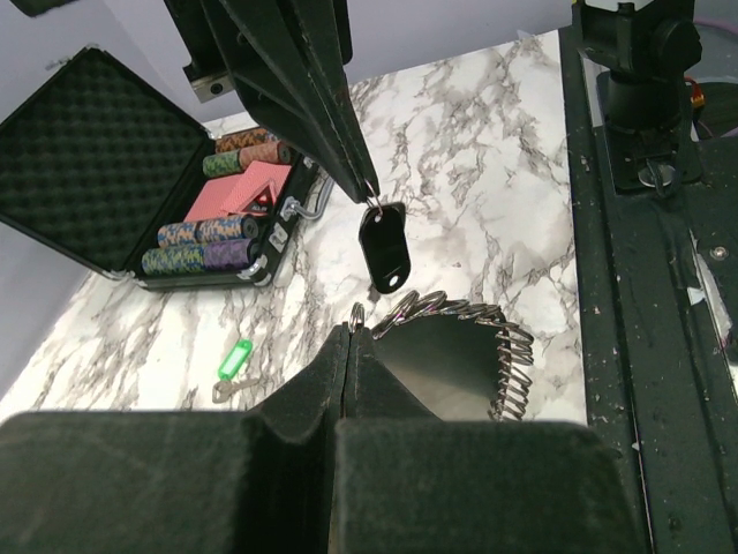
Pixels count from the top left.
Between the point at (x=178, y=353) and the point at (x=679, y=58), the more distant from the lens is the point at (x=178, y=353).
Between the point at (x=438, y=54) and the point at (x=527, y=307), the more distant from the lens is the point at (x=438, y=54).
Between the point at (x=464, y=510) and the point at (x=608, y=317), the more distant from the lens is the point at (x=608, y=317).
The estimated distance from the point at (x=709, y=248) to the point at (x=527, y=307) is 14.9 cm.
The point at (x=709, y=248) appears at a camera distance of 36.0 cm.
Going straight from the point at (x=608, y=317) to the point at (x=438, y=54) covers 56.2 cm.
